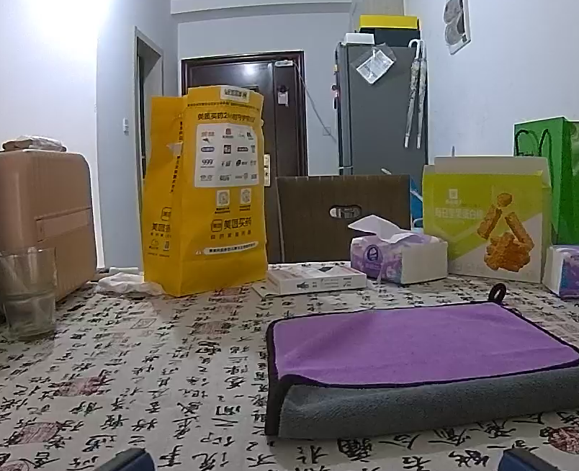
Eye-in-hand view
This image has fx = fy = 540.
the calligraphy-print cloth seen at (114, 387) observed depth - 0.42 m
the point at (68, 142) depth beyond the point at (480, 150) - 0.54 m
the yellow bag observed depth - 0.77 m
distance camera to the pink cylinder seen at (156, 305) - not in view
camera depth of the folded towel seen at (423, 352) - 0.46 m
